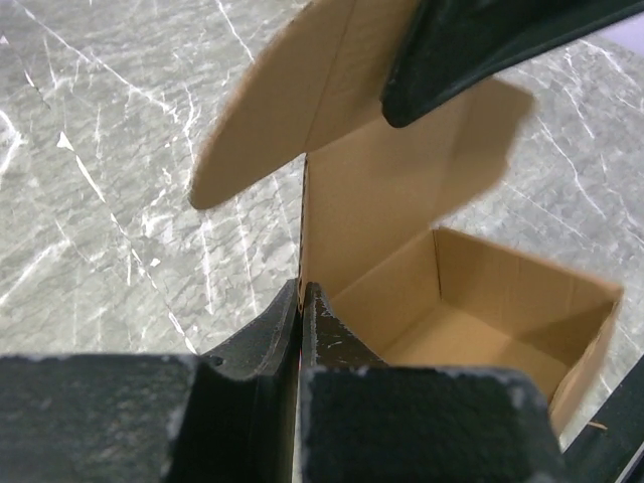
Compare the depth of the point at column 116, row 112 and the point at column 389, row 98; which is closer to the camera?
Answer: the point at column 389, row 98
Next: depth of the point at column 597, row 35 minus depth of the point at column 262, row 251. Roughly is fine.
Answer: 0.20 m
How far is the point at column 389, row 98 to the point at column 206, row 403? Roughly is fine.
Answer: 0.10 m
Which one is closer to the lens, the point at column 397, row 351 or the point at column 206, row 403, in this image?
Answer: the point at column 206, row 403
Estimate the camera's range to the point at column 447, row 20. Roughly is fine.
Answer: 0.09 m
